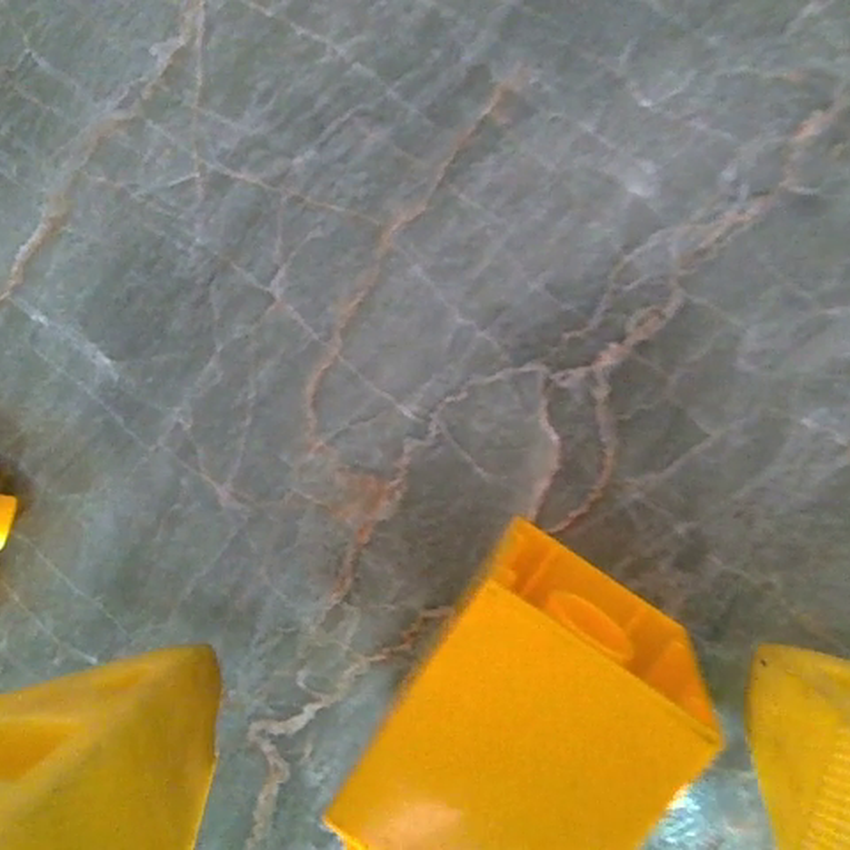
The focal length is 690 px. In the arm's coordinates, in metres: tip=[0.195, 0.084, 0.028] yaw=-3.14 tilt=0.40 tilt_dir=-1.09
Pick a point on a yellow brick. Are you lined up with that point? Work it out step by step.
Yellow brick: pixel (519, 726)
Spot straight below the gripper: (484, 679)
Error right in the image ≈ 0.006 m
Error up in the image ≈ 0.000 m
Image right, in the arm's axes = (cos(yaw), sin(yaw)) = (cos(-3.14), sin(-3.14)) = (-1.000, -0.002)
Image up, in the arm's axes = (-sin(yaw), cos(yaw)) = (0.002, -1.000)
Move = error right × image right + error up × image up = 0.006 × (-1.000, -0.002) + 0.000 × (0.002, -1.000) = (-0.006, 0.000) m
Target = tip + move = (0.195, 0.084) + (-0.006, 0.000) = (0.189, 0.084) m
Length of the move = √((-0.006)² + 0.000²) = 0.006 m
Lined up (within 0.02 m)? 0.006 < 0.02, so yes
